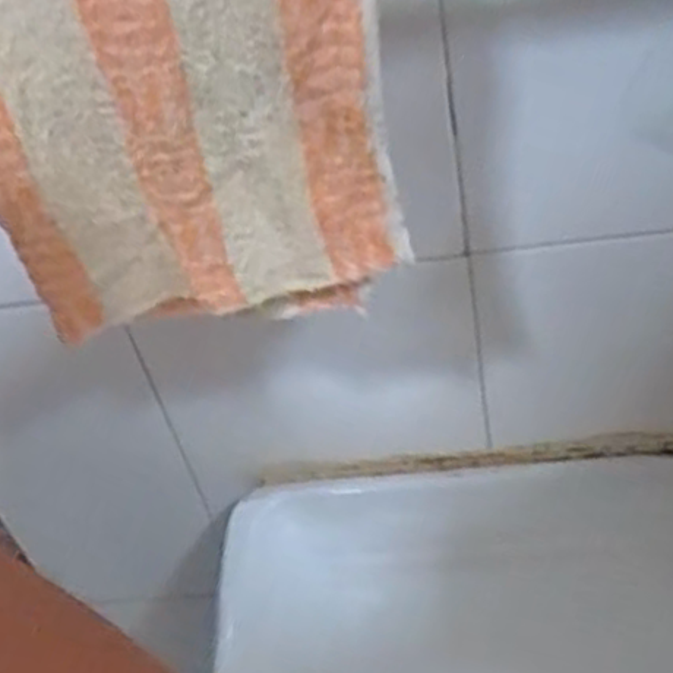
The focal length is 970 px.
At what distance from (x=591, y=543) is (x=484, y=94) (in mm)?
291

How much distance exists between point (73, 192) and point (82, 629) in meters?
0.178

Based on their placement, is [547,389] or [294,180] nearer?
[294,180]

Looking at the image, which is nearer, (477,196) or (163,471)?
(477,196)

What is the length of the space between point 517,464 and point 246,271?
0.265m

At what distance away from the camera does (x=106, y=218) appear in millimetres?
433

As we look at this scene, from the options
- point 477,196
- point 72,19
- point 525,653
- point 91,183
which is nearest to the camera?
point 72,19

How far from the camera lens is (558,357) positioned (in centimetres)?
57.9

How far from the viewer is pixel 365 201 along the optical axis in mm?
414

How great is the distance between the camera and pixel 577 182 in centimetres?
49.0

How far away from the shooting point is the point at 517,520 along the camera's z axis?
612mm

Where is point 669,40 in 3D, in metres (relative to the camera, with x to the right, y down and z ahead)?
(0.141, -0.124, 0.417)

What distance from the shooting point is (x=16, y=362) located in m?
0.591

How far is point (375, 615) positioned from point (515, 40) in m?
0.353

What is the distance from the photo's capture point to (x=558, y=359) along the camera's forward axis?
1.905 ft

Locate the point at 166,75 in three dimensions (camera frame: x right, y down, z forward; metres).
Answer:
(-0.064, -0.097, 0.384)

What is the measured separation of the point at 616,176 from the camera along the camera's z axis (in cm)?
48.4

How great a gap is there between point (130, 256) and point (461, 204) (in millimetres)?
170

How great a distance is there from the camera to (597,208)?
1.642 ft

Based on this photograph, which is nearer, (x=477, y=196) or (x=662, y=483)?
(x=477, y=196)

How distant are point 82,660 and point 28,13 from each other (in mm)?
237

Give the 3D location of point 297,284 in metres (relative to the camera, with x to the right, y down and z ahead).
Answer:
(-0.017, -0.022, 0.442)

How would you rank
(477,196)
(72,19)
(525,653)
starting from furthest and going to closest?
(525,653)
(477,196)
(72,19)
